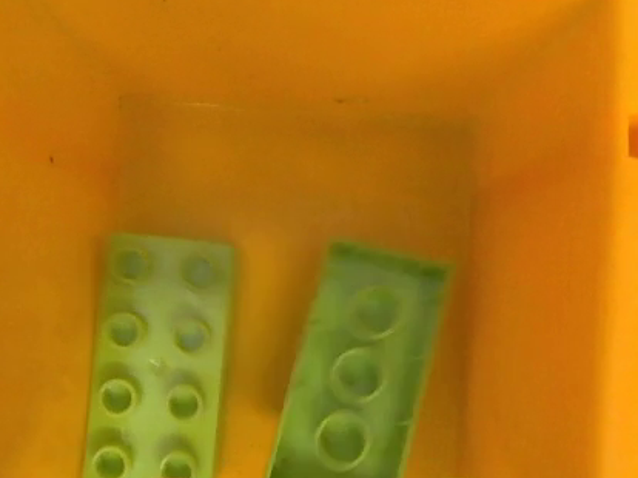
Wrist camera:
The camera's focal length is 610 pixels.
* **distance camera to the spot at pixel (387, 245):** 17 centimeters
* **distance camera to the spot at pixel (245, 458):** 16 centimeters
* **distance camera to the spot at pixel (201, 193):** 17 centimeters
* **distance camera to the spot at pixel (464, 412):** 16 centimeters
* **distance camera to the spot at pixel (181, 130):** 17 centimeters
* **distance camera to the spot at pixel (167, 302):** 15 centimeters
